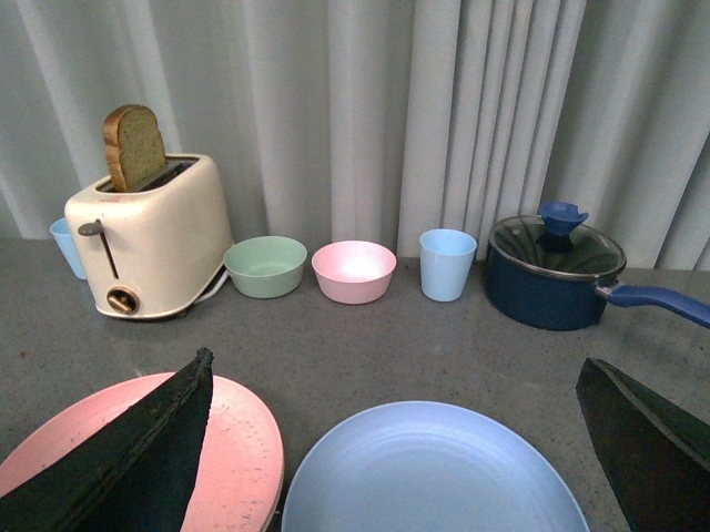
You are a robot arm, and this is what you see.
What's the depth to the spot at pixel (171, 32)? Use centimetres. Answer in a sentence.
The estimated depth of the spot at pixel (171, 32) from the camera is 58.5 cm.
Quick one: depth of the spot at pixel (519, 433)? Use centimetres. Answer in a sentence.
The spot at pixel (519, 433) lies at roughly 43.0 cm from the camera.
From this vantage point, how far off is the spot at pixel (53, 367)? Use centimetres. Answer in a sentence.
The picture puts the spot at pixel (53, 367) at a depth of 50.2 cm.
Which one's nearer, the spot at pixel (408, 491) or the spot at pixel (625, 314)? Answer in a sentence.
Of the two, the spot at pixel (408, 491) and the spot at pixel (625, 314), the one nearest the camera is the spot at pixel (408, 491).
